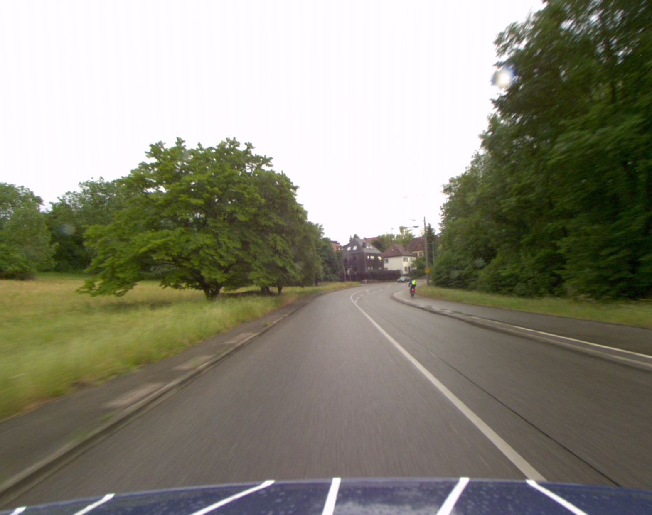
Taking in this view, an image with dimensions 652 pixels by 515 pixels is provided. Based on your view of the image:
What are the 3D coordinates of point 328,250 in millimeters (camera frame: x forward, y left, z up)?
(77389, -562, 1214)

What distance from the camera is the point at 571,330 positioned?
424 inches

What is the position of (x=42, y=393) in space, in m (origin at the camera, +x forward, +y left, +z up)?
(5.10, 3.83, -1.84)

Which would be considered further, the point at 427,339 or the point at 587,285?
the point at 587,285

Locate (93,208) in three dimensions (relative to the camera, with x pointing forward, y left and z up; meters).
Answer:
(73.73, 43.70, 9.00)

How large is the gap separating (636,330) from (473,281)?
28542mm

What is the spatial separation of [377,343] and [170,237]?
47.6ft

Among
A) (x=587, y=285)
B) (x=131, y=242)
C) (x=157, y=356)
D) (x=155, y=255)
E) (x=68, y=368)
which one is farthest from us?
(x=155, y=255)

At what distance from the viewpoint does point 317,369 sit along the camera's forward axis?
7.52m

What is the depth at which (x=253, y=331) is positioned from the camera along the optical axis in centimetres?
1303

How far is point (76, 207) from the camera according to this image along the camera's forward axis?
70.8 metres

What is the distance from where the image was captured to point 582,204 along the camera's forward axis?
53.8ft

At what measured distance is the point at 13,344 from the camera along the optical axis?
8722 millimetres

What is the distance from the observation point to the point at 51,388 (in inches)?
210

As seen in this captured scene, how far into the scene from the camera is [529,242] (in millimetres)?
23120

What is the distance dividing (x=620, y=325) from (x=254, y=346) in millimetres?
10588

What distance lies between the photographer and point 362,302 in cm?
2995

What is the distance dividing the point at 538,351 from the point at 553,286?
1676 centimetres

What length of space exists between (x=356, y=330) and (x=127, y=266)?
16.4m

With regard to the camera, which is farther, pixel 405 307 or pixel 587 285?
pixel 405 307

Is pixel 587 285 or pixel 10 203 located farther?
pixel 10 203

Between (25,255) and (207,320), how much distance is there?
5122cm

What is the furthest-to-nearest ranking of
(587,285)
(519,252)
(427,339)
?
(519,252) → (587,285) → (427,339)
